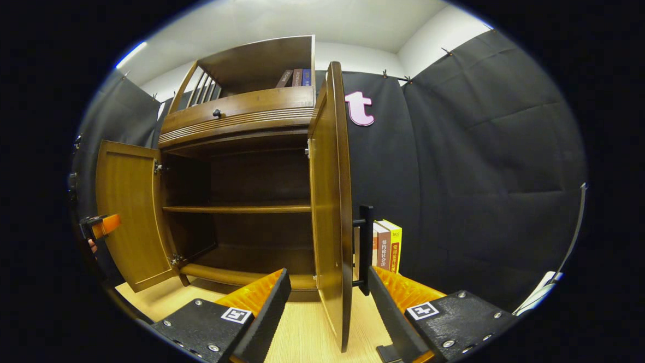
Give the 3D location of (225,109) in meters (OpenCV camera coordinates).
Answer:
(-0.308, -0.261, 0.447)

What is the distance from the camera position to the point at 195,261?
0.553 m

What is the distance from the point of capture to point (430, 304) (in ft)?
0.183

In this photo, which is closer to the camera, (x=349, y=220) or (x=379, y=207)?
(x=349, y=220)

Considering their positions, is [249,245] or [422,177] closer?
[249,245]

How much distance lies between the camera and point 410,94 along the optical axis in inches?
41.48

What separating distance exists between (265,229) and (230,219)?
0.683ft

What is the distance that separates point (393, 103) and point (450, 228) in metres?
1.010

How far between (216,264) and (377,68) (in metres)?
1.876

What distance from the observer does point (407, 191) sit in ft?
3.299

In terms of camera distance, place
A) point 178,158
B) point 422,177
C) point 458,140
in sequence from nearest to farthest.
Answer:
point 178,158 → point 458,140 → point 422,177

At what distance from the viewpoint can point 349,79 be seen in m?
1.077

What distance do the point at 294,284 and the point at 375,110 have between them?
118.4 centimetres

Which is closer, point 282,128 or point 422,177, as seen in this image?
point 282,128

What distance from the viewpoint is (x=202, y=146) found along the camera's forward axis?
48.8cm

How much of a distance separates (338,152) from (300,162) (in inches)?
25.81

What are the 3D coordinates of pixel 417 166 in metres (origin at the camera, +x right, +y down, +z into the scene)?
(0.624, -0.118, 1.023)

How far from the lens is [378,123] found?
1046 mm

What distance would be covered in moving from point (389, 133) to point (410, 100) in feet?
1.318

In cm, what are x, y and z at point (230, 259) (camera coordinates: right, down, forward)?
(-42.1, 39.6, 63.3)

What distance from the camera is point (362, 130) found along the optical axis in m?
1.035

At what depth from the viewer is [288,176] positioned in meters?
0.793

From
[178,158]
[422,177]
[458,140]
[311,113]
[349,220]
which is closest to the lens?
[349,220]
